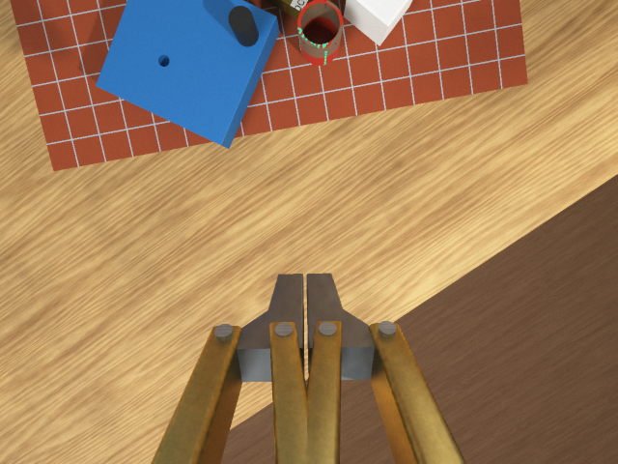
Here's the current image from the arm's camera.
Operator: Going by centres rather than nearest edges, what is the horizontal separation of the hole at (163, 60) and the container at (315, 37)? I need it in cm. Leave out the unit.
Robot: 11
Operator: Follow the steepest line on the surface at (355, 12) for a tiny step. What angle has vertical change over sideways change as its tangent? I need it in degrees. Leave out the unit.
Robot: 90
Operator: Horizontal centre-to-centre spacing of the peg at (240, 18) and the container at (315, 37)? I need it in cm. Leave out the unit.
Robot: 5
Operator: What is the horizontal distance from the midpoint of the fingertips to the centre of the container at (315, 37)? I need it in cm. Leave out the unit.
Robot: 14
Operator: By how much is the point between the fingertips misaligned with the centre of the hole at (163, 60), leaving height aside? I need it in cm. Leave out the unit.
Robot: 16
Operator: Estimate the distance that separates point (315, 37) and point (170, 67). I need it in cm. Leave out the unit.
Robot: 11
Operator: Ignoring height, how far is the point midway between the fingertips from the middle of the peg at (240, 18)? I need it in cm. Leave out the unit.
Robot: 15
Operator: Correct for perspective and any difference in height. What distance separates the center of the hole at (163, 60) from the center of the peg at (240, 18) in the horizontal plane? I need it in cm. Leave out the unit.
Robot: 6
